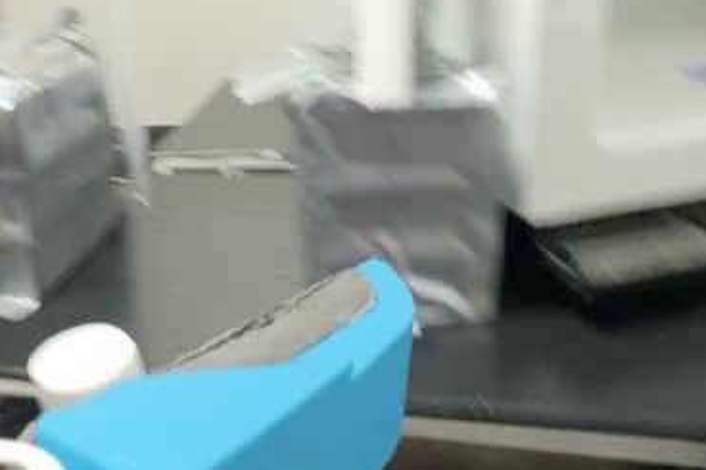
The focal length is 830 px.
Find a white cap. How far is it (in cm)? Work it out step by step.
Pixel: (83, 363)
Opposite edges: (31, 380), (132, 339)
Span in pixels = √((132 - 31)² + (380 - 339)²) = 109 px
True span ≈ 4.1 cm
Distance from the camera = focal length · true span / span in pixels = 830 · 4.1 / 109 = 31.2 cm
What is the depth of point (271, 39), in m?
1.083
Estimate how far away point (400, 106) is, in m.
0.364
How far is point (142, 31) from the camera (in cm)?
112.7
